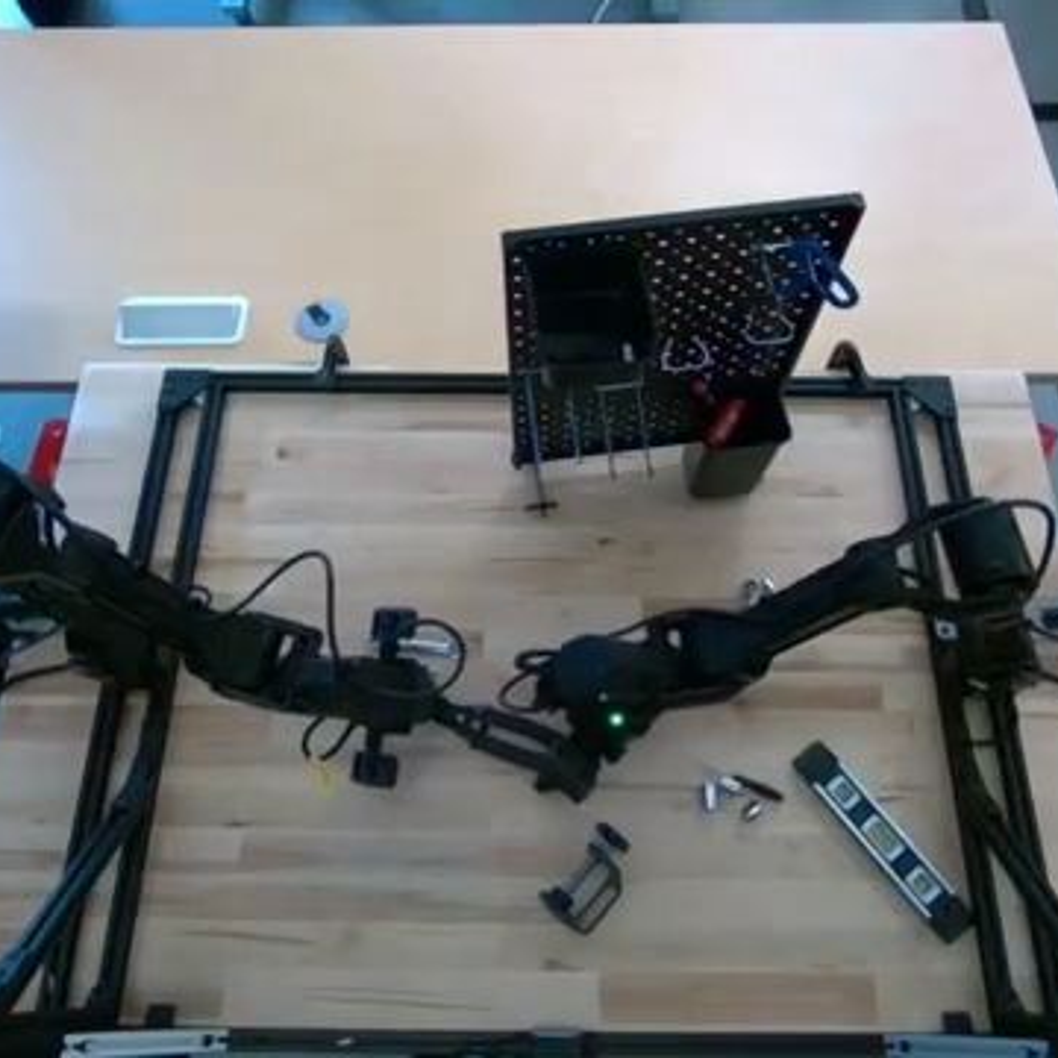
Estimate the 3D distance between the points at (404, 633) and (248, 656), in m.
0.18
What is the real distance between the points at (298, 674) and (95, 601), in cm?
20.1
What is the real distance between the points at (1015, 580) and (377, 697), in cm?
52.9
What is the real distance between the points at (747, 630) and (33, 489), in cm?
57.9
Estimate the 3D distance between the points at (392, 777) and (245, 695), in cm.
18.7
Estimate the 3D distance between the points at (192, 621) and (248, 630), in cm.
5.8
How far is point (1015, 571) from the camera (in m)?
0.68
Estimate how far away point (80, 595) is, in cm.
69.1
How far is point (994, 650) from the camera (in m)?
0.89
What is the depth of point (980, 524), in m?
0.70
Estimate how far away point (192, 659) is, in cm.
81.5
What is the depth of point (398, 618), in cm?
96.1
